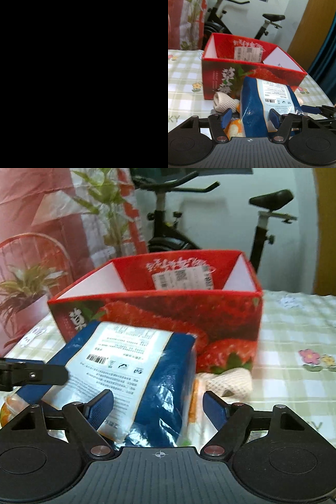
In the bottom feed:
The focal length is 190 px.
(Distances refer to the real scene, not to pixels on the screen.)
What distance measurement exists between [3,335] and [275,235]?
149.1 cm

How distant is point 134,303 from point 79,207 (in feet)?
2.346

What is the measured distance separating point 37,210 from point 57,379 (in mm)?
692

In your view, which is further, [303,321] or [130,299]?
[303,321]

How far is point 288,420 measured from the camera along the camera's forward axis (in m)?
0.070

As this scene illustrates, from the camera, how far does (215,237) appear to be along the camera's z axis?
3.878ft

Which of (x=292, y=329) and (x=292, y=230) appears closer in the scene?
(x=292, y=329)

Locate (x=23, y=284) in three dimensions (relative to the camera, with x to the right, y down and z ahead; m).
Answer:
(-0.486, -0.186, 0.503)

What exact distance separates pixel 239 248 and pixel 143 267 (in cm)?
99.1

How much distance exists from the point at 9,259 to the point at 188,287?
1.898 feet

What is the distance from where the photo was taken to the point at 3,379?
0.100 metres

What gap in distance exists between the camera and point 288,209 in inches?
32.67

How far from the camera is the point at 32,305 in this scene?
0.555 metres

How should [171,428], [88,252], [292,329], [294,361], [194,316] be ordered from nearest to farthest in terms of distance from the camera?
[171,428] < [194,316] < [294,361] < [292,329] < [88,252]

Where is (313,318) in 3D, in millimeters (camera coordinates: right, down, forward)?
(334, -46, 350)

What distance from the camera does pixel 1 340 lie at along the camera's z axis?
46.4 centimetres

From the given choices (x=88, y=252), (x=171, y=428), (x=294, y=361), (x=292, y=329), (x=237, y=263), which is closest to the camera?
(x=171, y=428)

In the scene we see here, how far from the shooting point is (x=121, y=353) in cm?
19.4

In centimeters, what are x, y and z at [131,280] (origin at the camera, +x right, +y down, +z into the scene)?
(-8.9, -13.9, 46.1)

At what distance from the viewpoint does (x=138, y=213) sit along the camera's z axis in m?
0.920

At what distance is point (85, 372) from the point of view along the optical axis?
0.181 metres

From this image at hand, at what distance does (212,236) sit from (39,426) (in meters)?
1.390

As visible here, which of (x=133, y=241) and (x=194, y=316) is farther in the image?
(x=133, y=241)
